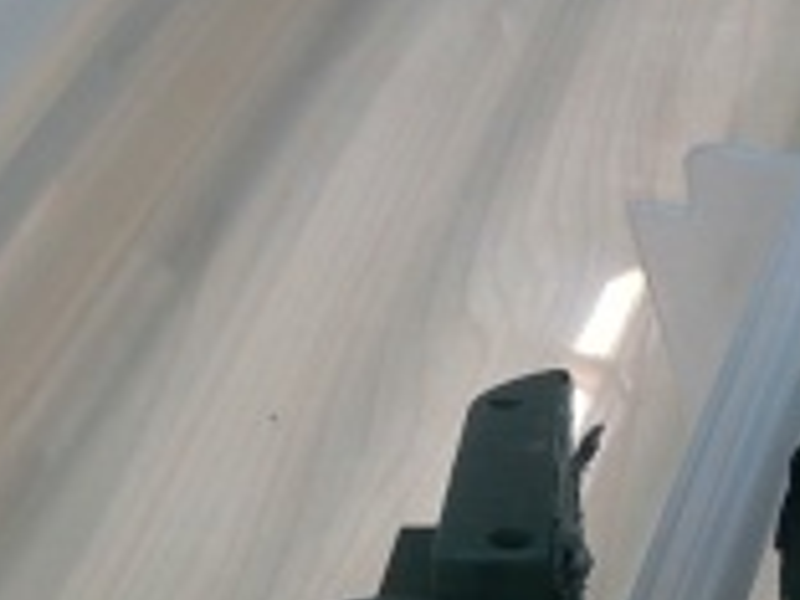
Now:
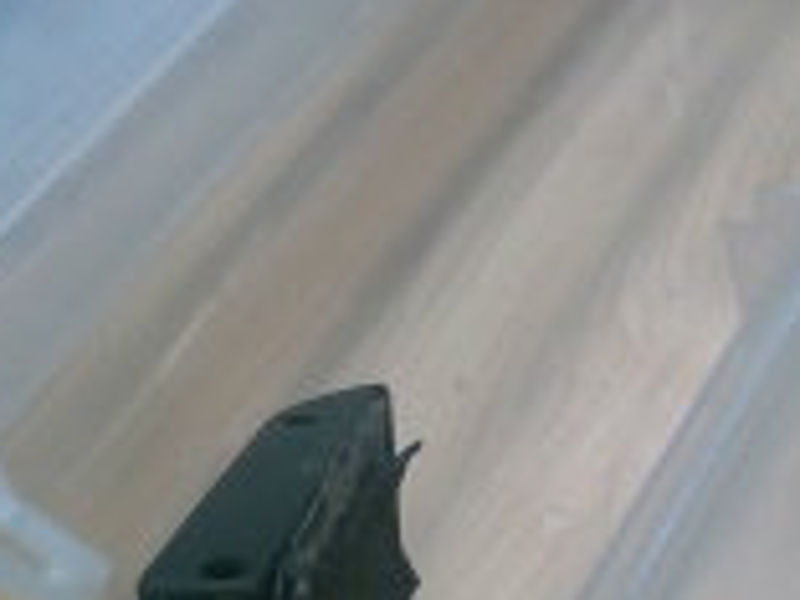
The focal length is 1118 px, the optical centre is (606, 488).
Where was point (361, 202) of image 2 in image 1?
[125, 183]
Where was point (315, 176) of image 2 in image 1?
[63, 153]
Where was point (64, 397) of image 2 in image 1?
out of view
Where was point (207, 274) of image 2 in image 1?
out of view
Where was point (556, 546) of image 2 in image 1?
out of view
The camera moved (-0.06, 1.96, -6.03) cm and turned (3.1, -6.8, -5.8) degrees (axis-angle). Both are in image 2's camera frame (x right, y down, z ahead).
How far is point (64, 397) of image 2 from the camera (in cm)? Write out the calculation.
Same point in image 1: out of view, so can't triangulate
Estimated depth ~ 32.7 cm
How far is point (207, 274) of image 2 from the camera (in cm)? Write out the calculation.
Same point in image 1: out of view, so can't triangulate
Estimated depth ~ 34.1 cm
